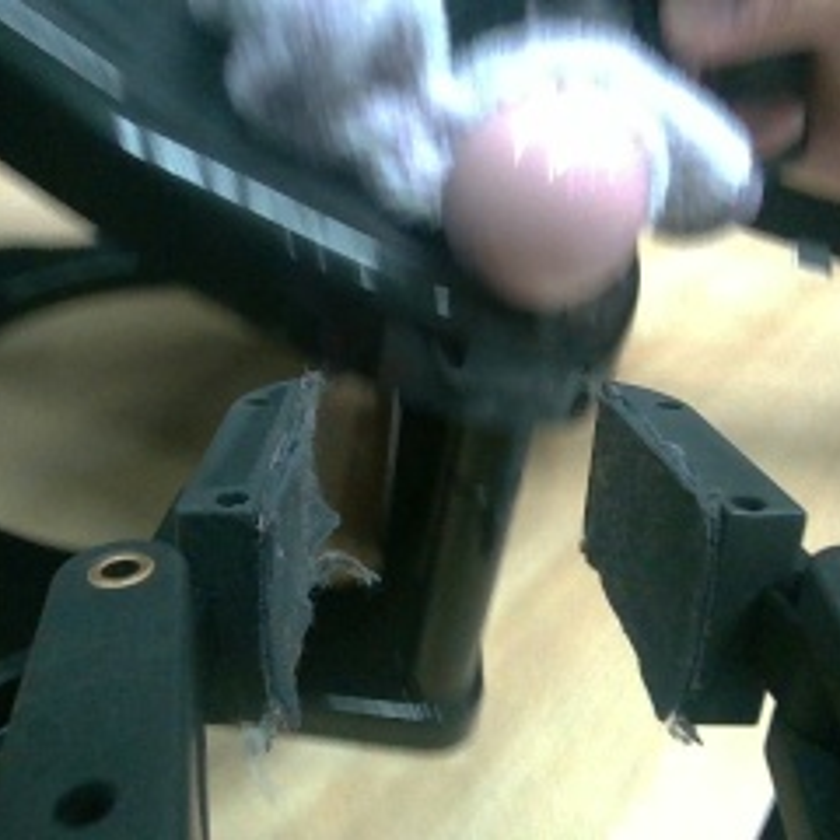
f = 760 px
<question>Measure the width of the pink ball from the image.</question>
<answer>1.2 inches</answer>
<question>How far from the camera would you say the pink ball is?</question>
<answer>4.2 inches</answer>
